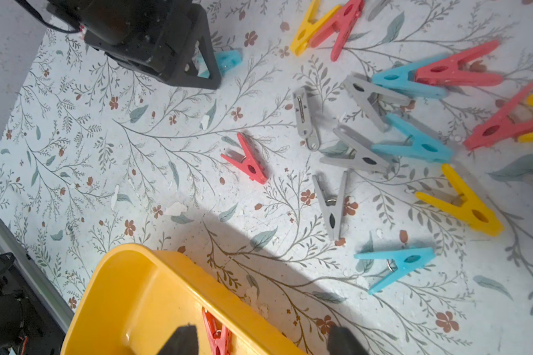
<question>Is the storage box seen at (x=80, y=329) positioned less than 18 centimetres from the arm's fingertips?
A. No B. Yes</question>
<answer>A.</answer>
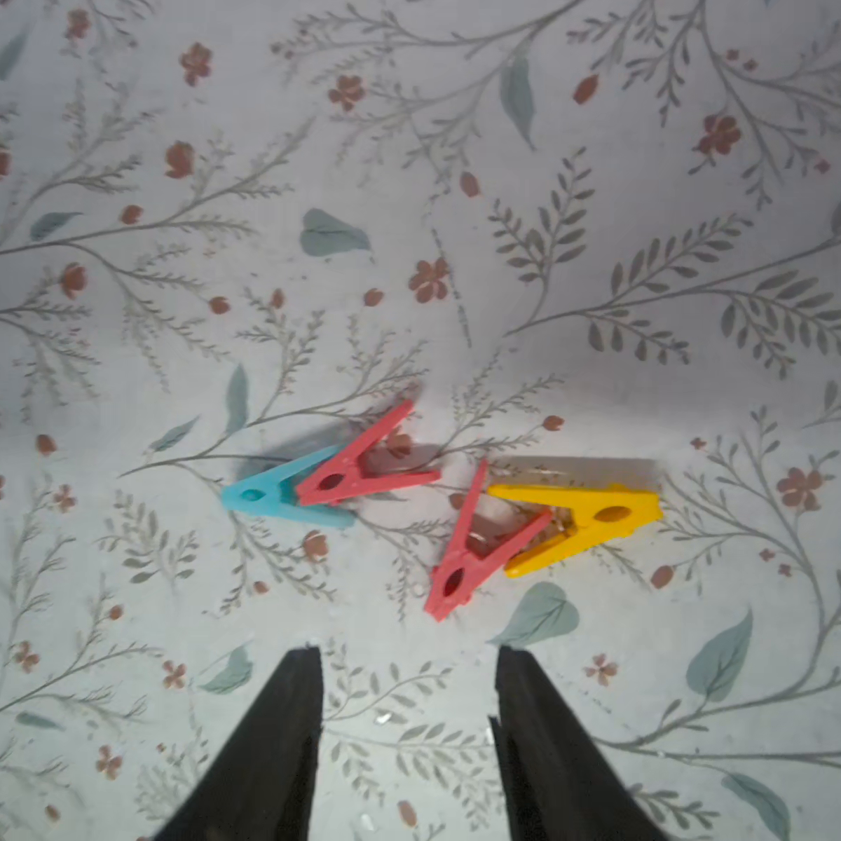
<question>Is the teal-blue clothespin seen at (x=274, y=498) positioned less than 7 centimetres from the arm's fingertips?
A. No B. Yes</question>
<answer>A.</answer>
